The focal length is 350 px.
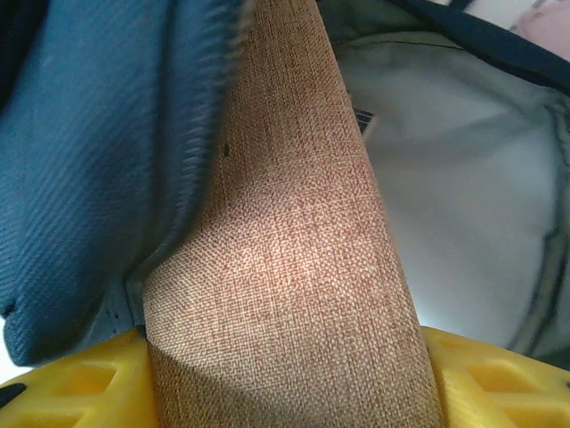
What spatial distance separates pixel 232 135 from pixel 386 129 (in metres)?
0.19

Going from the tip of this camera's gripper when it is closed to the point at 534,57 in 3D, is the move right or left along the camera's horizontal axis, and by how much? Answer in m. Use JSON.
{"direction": "right", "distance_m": 0.147}

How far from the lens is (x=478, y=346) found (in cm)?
7.6

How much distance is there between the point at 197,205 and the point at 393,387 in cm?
4.9

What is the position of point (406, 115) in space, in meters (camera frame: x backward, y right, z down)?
(-0.243, 0.084, -0.071)

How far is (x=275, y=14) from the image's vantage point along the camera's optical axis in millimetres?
76

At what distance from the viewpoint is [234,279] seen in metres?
0.07

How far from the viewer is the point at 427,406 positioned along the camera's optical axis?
0.204ft

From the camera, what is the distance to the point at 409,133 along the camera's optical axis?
23.9 cm

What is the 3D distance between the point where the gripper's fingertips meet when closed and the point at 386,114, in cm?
20.0

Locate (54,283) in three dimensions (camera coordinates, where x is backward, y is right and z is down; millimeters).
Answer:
(-62, -41, 12)

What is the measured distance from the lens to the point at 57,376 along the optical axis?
66 millimetres

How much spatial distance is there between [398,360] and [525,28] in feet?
1.19

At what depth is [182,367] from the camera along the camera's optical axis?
0.07 m

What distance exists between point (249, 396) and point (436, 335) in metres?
0.05

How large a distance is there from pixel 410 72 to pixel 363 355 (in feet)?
0.80

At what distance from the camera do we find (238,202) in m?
0.07

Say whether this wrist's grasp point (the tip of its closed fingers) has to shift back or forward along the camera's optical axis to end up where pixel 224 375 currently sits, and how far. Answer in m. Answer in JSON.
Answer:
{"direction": "back", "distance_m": 0.028}

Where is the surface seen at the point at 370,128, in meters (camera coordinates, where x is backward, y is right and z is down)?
(-0.247, 0.060, -0.062)

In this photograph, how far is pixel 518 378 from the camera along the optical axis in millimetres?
67

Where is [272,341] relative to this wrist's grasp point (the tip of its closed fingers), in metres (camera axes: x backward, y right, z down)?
(0.028, -0.004, -0.011)
